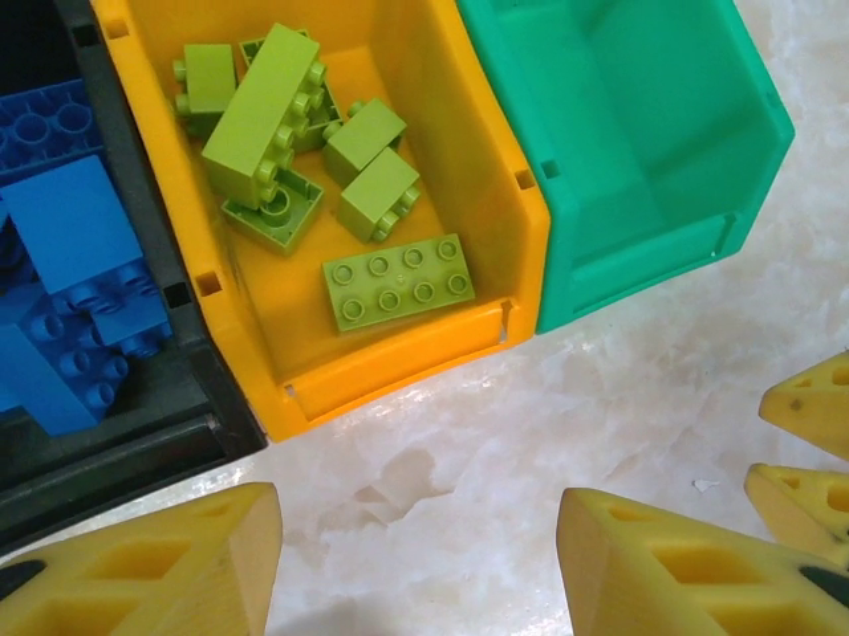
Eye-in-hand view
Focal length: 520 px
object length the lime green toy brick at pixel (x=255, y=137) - 6.9 cm
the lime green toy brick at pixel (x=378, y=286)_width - 3.1 cm
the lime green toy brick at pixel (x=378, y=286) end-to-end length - 6.3 cm
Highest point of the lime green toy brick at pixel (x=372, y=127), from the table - 3.5 cm
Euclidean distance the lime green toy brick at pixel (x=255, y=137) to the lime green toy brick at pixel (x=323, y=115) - 5.8 cm
